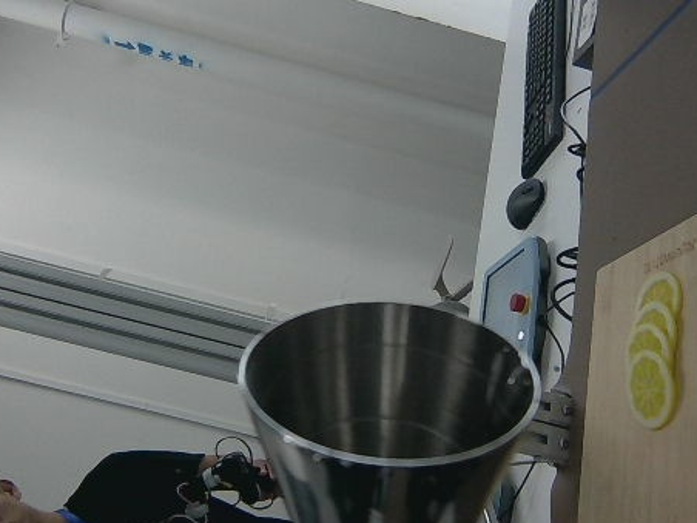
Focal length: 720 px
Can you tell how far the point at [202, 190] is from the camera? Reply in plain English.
From the viewpoint of this photo, the point at [202, 190] is 274cm away.
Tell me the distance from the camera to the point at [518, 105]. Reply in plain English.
The photo places the point at [518, 105] at a depth of 149cm.
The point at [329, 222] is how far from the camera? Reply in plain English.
The point at [329, 222] is at a depth of 279cm.
